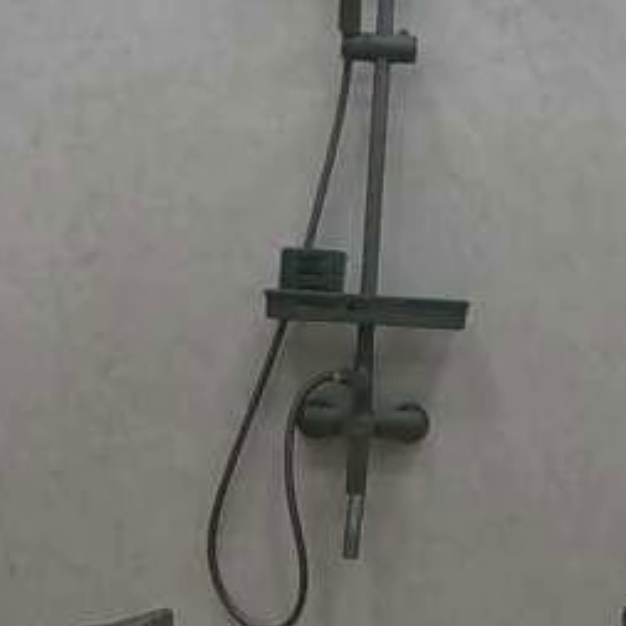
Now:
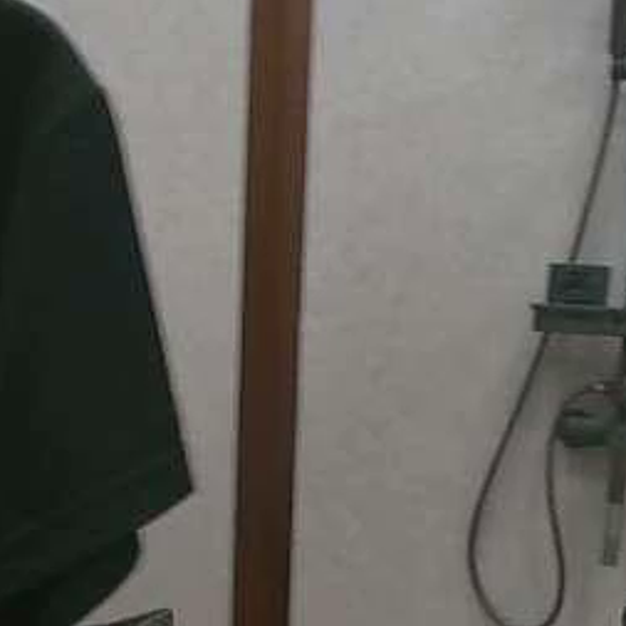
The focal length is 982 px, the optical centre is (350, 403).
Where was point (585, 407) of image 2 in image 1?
[324, 396]
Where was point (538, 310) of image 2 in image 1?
[270, 296]
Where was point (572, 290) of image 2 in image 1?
[307, 276]
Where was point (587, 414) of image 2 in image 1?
[327, 403]
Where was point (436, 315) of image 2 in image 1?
[169, 302]
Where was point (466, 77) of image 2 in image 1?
[195, 50]
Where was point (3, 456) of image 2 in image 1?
out of view
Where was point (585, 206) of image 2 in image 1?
[320, 189]
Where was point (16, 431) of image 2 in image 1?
out of view
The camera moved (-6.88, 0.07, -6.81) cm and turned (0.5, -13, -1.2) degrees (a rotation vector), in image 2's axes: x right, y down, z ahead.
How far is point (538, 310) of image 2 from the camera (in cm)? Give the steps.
Same point in image 1: (270, 296)
Lens distortion: small
With the camera's turn undone = (270, 296) rotated by (-0.5, 13, 1.2) degrees = (496, 305)
Parallax in x = 496 - 538 = -42 px
Pixels from centre = 496 - 350 = 146 px
Depth = (focal length × move right - pixels from centre × move ahead) / parallax = (982 × (-6.88) - 146 × (-6.81)) / (-42) = (-6756.16 - (-994.26)) / (-42) = -5761.9 / (-42) = 137.2 cm
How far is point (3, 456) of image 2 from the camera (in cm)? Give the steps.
Same point in image 1: out of view, so can't triangulate
Depth by eye ≈ 35.0 cm
